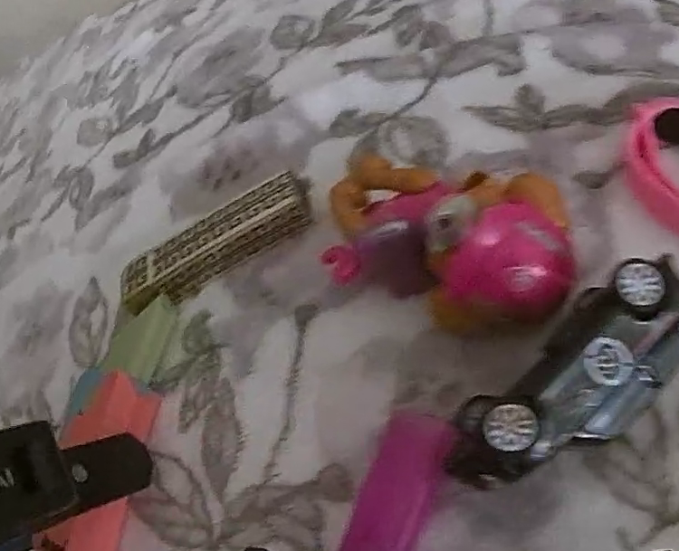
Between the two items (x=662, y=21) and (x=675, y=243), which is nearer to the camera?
(x=675, y=243)

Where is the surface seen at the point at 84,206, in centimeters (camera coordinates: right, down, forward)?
(-14.4, -4.5, 29.1)

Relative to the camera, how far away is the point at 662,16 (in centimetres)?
20.3

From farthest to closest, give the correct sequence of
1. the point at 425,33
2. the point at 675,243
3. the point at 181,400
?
the point at 425,33
the point at 181,400
the point at 675,243

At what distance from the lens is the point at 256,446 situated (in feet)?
0.540

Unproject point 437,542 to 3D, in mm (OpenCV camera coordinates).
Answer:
(24, 67, 127)

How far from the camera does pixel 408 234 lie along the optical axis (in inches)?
5.96

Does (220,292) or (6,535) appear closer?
(6,535)

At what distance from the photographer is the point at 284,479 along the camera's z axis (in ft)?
0.507

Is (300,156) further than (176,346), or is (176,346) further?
(300,156)

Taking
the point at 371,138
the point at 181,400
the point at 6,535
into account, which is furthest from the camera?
the point at 371,138

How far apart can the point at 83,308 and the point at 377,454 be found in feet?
0.554

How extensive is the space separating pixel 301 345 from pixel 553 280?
0.277 ft

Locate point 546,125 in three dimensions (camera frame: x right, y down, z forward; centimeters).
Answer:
(7.1, -5.7, 18.7)

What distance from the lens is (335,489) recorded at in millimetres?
146

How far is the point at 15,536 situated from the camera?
0.090 metres

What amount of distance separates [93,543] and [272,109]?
197 mm

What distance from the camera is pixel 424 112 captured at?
21.4 cm

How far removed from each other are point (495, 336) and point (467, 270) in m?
0.031

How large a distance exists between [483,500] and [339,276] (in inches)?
3.08

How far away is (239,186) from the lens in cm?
23.5

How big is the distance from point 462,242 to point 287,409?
75 mm

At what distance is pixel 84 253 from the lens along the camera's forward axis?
26.3cm
